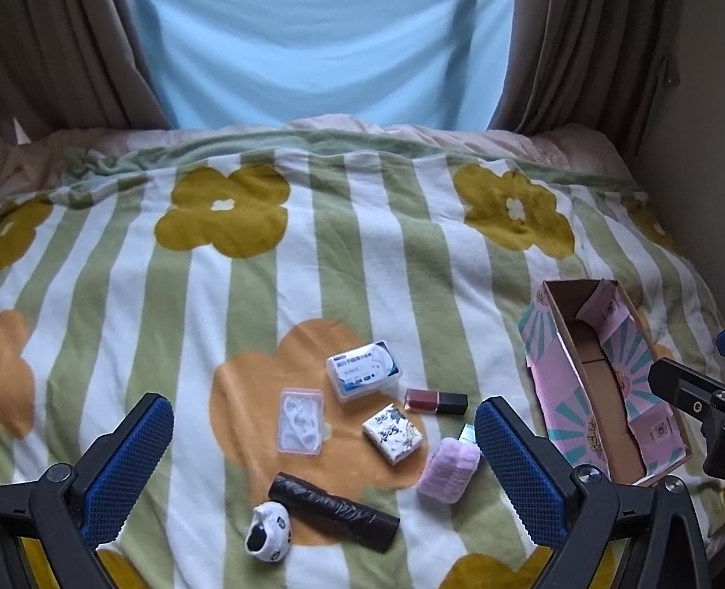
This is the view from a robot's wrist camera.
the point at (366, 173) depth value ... 697 mm
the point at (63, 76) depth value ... 563 mm
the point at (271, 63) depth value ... 874 mm
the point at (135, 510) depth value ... 304 mm
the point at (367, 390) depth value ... 441 mm
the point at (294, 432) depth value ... 409 mm
